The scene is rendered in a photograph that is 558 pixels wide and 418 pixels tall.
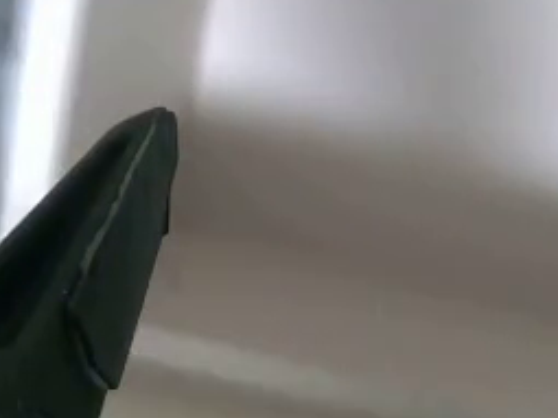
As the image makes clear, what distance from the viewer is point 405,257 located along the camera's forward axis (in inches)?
14.95

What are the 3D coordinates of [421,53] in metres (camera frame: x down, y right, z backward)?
(-0.080, 0.073, -0.358)

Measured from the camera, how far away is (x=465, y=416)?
25.1 cm

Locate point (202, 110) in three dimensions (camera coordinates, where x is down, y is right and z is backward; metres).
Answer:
(-0.052, -0.039, -0.381)

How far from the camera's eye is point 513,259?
0.37 metres

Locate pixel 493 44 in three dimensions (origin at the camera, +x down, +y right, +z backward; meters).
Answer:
(-0.084, 0.110, -0.351)

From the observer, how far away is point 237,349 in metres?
0.28

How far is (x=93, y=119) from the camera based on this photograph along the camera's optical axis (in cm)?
28.1

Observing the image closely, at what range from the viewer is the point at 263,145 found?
1.250 feet

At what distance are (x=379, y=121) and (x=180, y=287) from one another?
132 millimetres

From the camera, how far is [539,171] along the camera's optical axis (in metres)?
0.36

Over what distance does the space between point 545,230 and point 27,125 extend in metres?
0.25

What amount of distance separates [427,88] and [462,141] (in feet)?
0.11

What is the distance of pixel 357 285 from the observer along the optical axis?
36.4 cm

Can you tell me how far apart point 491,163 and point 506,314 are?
7.8cm

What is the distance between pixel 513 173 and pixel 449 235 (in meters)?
0.05

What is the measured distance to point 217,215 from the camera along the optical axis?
394 mm
